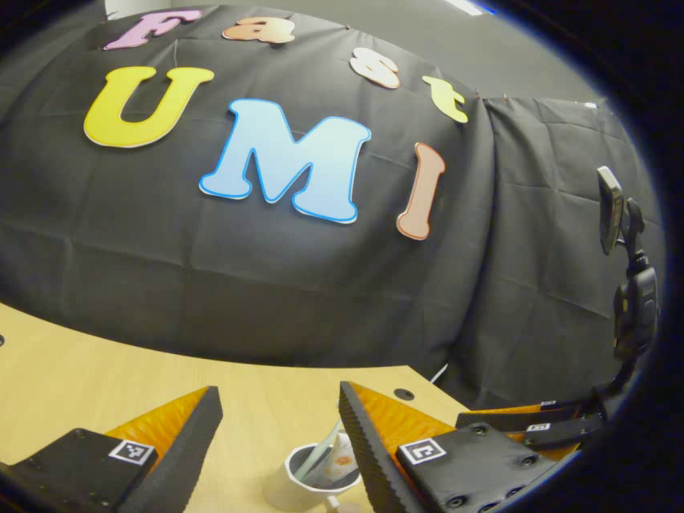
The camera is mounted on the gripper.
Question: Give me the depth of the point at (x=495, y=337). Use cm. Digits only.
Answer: 73.6

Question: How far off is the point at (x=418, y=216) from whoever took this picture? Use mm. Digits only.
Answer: 823

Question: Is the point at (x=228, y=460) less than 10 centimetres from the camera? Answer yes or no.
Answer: no

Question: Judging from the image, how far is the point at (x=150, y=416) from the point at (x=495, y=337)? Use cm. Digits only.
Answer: 93.9

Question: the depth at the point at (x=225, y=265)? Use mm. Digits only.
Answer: 585

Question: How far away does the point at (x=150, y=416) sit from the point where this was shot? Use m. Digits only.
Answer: 0.071

